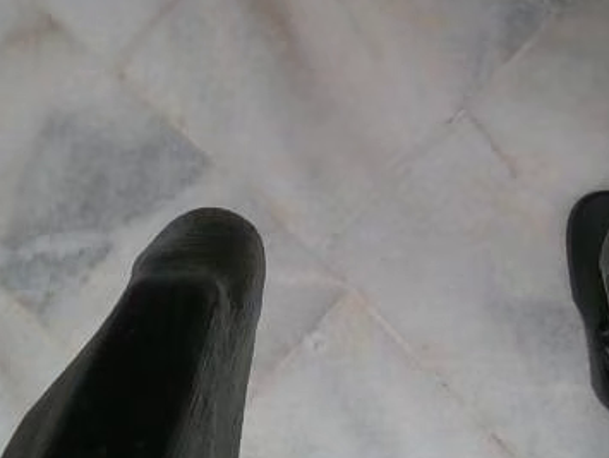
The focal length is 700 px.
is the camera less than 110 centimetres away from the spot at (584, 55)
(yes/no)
yes
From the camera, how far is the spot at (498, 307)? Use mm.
597 millimetres
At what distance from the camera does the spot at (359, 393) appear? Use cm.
63.9 centimetres
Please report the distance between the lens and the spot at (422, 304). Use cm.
61.5 centimetres
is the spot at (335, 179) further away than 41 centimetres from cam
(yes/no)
yes
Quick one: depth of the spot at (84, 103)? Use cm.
69.0 centimetres
